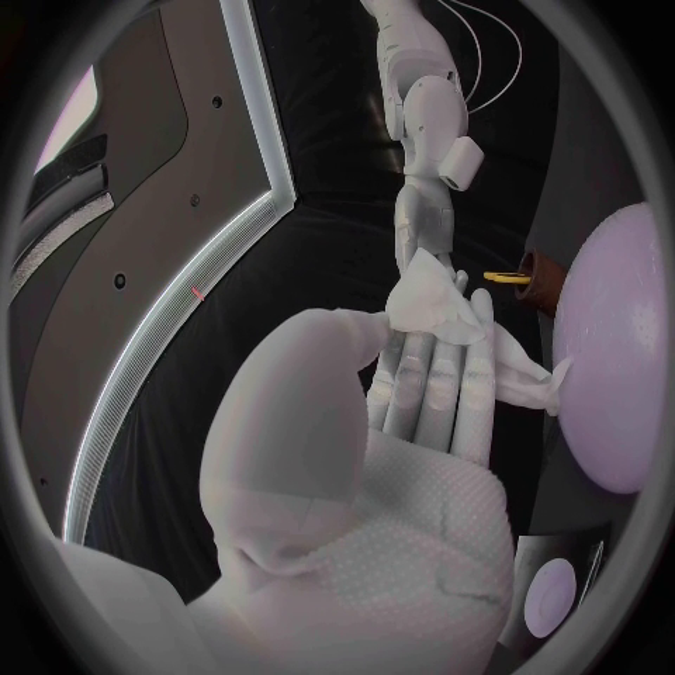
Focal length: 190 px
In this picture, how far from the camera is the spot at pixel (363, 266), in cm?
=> 92.7 cm
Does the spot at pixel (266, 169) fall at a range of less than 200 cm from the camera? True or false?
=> true
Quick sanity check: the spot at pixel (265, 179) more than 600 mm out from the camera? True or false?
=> true
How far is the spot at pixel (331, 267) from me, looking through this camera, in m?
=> 0.970 m
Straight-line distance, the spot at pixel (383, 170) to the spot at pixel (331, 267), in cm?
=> 62.6 cm
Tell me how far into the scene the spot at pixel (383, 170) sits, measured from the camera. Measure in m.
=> 0.995 m
